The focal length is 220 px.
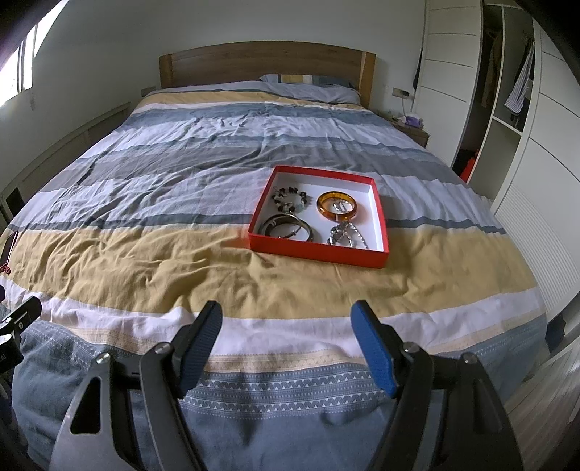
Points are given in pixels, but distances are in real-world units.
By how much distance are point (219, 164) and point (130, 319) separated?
1.379 ft

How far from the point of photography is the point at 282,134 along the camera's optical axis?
0.708 m

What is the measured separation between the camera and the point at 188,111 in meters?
1.047

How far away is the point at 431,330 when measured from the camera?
0.233 m

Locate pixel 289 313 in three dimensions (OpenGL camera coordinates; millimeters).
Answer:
(3, -82, -255)

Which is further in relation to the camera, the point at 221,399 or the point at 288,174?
the point at 288,174

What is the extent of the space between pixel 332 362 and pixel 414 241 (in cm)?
27.1

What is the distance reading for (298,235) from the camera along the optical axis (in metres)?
0.358

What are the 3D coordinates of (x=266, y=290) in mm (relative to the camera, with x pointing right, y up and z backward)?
(-26, -59, -278)

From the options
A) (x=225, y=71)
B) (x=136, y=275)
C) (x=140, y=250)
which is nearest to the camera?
(x=136, y=275)

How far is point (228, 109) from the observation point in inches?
39.83

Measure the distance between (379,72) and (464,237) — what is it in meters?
1.897

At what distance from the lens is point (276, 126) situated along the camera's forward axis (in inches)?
30.57

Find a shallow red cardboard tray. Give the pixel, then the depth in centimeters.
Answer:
[319, 250], 30.6 centimeters

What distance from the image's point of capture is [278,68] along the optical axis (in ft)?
4.569

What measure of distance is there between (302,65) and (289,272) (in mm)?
1844

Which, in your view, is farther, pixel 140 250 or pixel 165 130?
pixel 165 130

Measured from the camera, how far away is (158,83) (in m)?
1.395
